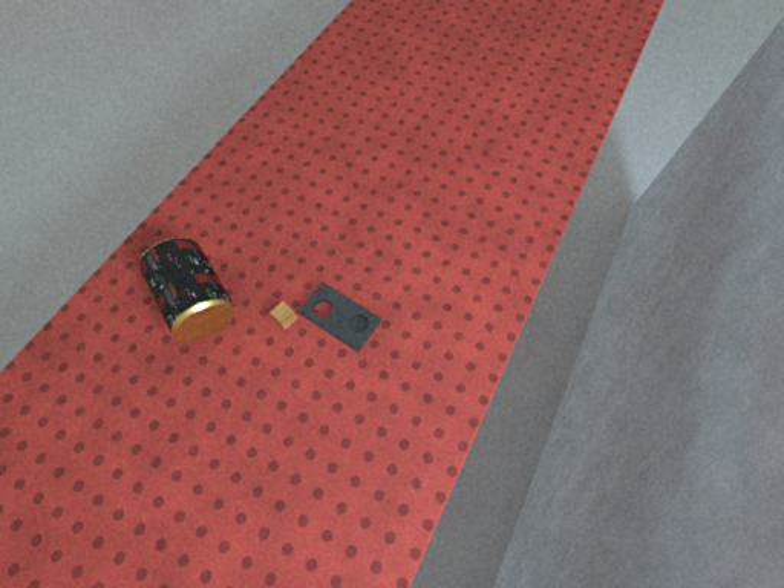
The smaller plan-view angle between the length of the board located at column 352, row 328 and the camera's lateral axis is 34 degrees.
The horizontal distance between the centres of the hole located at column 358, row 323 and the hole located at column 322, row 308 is 5 centimeters.
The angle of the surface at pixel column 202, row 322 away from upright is 0 degrees.
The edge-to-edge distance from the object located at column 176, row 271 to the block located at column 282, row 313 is 4 centimeters.
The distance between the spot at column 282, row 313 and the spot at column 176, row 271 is 13 centimeters.
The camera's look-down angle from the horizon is 64 degrees.
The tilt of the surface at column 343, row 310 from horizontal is 1 degree.
